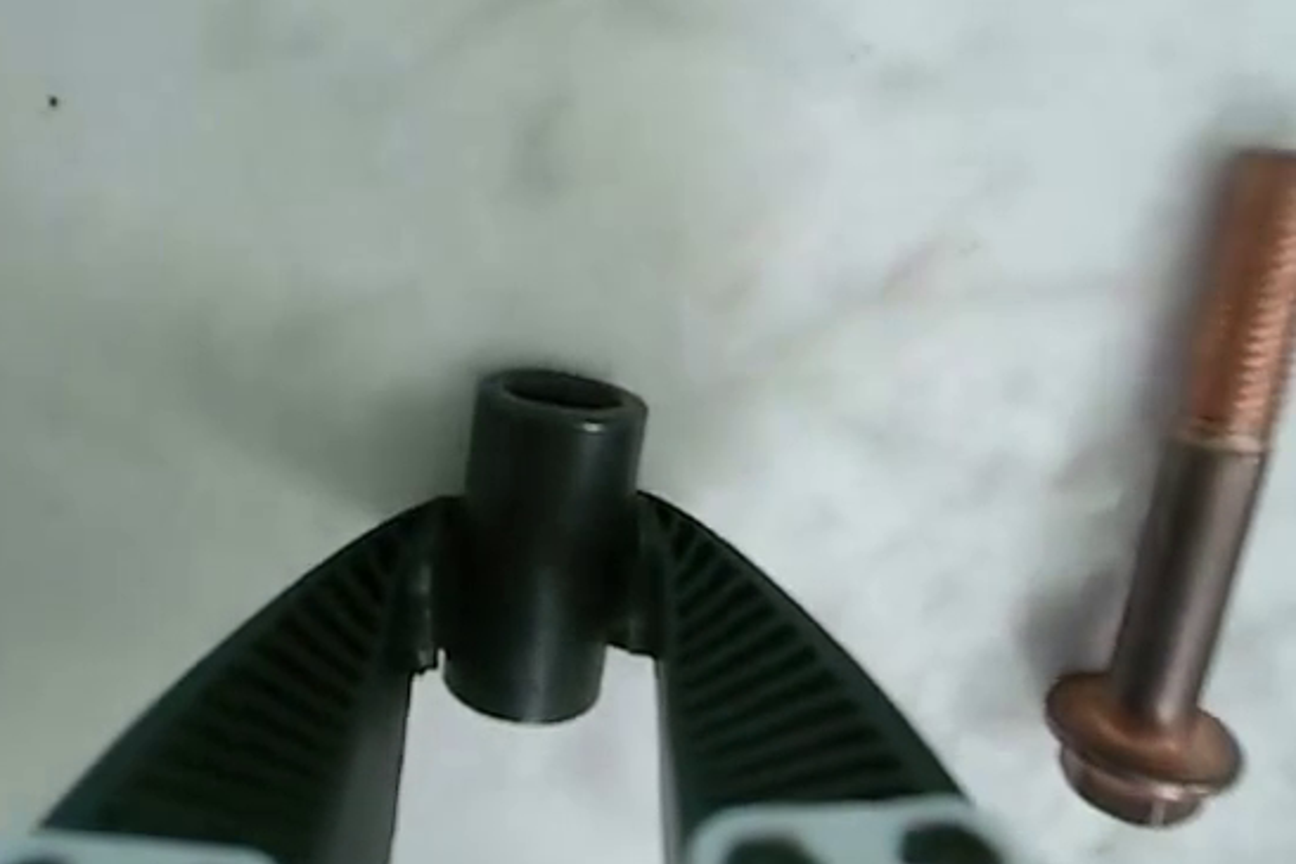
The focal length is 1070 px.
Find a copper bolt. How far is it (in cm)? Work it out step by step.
Location: (1195, 495)
Endpoints: (1132, 821), (1213, 204)
Apparent size = sqrt((1213 - 1132)^2 + (821 - 204)^2) = 622 px
Actual size ≈ 6.8 cm
Distance from the camera = focal length * actual size / apparent size = 1070 * 6.8 / 622 = 11.7 cm
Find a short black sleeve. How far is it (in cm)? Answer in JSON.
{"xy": [557, 427], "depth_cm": 10.7}
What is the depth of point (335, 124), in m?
0.11
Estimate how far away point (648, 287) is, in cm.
11.2
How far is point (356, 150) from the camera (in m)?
0.11
